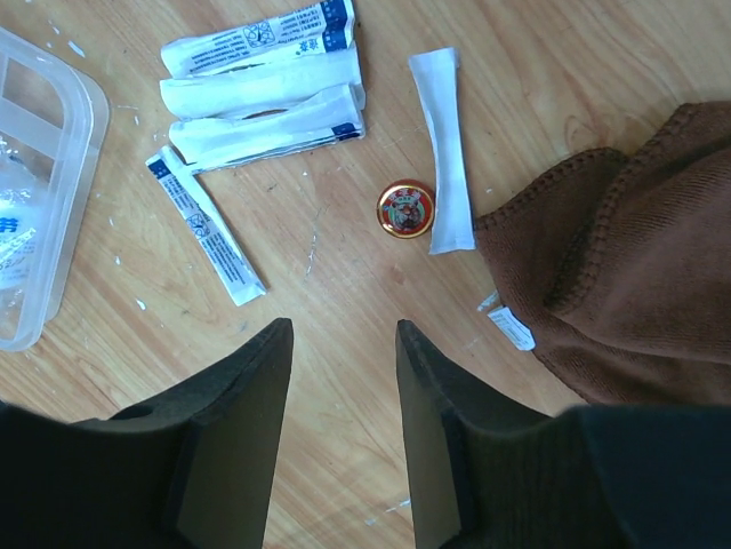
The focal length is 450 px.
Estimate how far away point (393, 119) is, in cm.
18.7
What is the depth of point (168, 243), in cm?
22.5
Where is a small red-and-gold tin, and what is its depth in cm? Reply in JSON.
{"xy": [407, 200], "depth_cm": 19.1}
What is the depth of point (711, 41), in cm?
16.1
